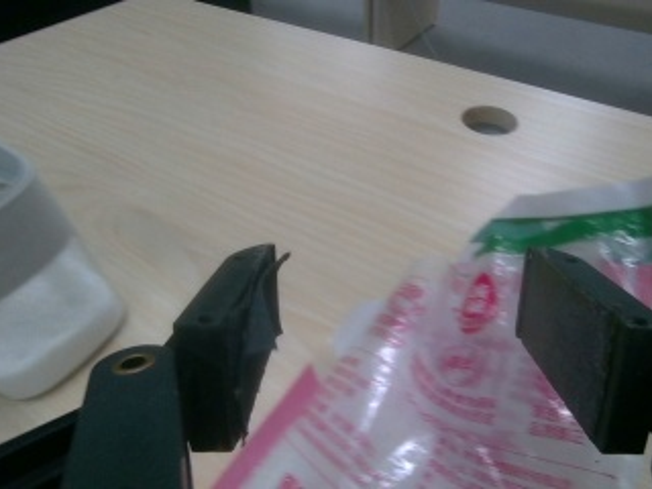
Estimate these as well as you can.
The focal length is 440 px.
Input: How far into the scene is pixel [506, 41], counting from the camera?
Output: Roughly 1.84 m.
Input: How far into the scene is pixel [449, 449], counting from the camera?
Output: Roughly 0.15 m.
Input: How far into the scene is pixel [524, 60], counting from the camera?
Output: Roughly 1.73 m.
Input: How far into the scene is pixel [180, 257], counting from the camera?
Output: Roughly 0.30 m.
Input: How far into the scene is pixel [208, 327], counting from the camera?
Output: Roughly 0.07 m.
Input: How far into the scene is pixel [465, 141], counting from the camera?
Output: Roughly 0.37 m.
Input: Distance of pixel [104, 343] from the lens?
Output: I'd say 0.25 m.
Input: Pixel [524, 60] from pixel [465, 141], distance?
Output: Roughly 1.66 m in a straight line.
